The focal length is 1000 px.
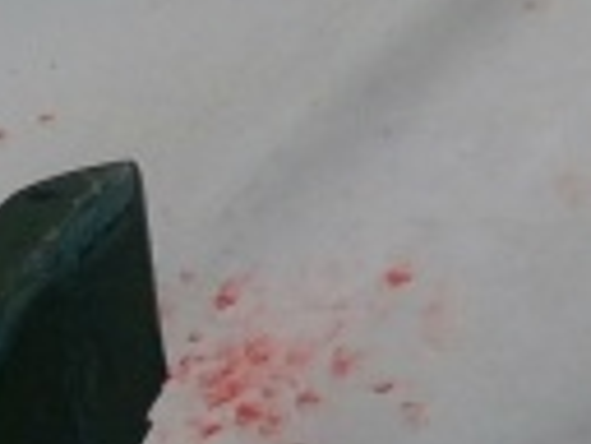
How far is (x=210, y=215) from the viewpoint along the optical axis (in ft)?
0.645

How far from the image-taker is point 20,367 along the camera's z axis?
8.2cm

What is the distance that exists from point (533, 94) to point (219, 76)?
0.070 m

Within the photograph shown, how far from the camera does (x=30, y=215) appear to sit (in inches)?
3.96

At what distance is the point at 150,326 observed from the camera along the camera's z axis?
0.110 m

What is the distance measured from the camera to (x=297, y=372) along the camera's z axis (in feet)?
0.548

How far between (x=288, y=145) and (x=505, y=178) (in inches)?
1.81

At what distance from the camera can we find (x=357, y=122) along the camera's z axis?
0.196 metres

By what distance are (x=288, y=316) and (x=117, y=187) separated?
0.240 feet

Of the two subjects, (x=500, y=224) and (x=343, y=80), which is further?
(x=343, y=80)

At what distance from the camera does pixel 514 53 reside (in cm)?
19.0

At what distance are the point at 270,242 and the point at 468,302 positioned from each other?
4.2 centimetres

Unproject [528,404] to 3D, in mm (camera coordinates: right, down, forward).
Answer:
(36, 28, 147)

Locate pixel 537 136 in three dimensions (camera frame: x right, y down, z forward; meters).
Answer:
(0.044, -0.015, 0.176)

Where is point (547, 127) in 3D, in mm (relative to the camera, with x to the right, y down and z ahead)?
(45, -17, 176)

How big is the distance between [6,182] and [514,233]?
115mm

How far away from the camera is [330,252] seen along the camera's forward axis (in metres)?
0.179

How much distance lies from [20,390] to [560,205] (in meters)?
0.108

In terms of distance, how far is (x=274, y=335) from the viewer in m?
0.174
